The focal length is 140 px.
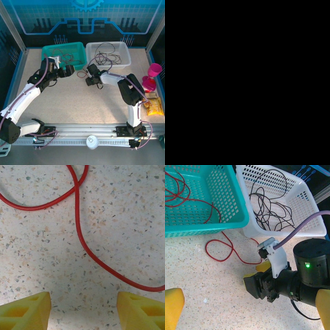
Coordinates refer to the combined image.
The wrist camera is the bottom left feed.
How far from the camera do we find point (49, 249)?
106 millimetres

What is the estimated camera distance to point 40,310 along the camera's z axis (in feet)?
0.24

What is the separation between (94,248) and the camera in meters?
0.10

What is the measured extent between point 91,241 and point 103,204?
31mm

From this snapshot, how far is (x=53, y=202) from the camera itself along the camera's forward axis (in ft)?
0.34

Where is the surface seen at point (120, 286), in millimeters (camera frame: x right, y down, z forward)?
(29, 30, 104)

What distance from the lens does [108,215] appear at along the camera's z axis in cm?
10.6

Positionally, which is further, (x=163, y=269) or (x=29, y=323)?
(x=163, y=269)

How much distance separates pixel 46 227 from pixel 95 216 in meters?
0.04

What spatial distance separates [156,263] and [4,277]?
0.12 metres

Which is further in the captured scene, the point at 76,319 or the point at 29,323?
the point at 76,319

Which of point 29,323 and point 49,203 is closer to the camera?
point 29,323

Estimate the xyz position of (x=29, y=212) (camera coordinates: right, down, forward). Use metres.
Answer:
(-0.042, -0.028, 0.107)

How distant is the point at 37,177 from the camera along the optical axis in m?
0.11

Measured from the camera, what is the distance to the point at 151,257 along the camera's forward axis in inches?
4.10

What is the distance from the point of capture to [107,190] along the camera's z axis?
10.6 cm

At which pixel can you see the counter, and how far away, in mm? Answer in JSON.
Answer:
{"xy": [22, 254], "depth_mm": 106}

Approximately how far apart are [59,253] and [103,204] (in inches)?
2.04
